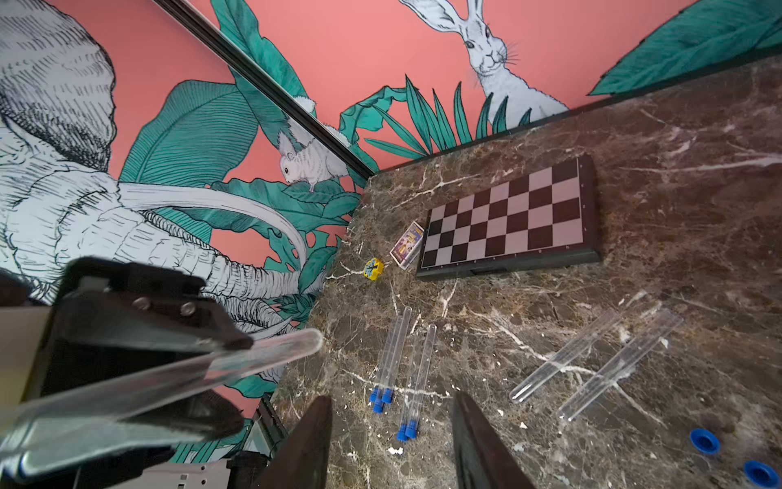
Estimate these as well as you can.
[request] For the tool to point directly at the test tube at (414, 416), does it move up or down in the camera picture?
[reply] down
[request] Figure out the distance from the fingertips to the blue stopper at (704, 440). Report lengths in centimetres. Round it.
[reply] 30 cm
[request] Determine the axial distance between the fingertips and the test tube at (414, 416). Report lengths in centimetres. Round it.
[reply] 21 cm
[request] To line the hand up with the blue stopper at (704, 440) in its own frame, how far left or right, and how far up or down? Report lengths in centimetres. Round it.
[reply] 26 cm right, 14 cm down
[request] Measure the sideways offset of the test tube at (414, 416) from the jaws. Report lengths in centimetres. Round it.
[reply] 4 cm right
